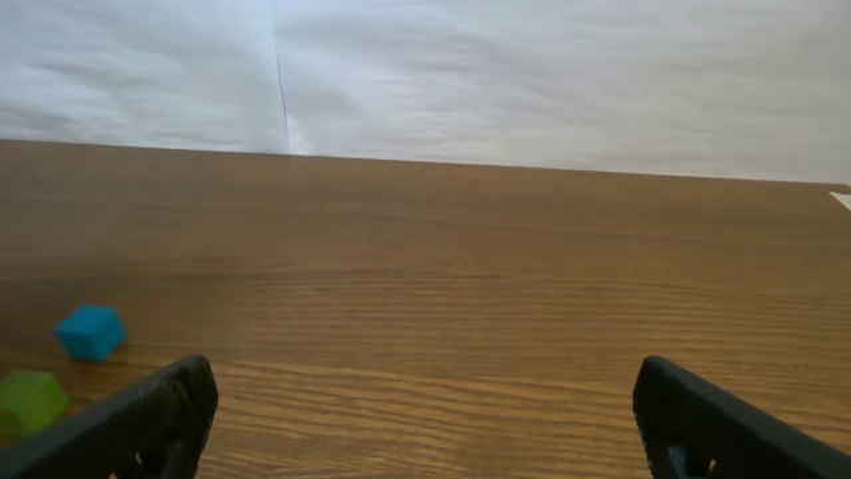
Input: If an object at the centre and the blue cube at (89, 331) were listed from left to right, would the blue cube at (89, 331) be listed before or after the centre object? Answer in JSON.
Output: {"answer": "before"}
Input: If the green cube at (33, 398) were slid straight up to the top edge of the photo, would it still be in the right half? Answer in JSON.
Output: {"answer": "no"}
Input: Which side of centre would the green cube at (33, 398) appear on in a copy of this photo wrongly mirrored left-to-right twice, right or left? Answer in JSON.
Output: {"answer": "left"}
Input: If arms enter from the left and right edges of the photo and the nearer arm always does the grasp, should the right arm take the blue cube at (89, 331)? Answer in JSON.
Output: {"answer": "no"}
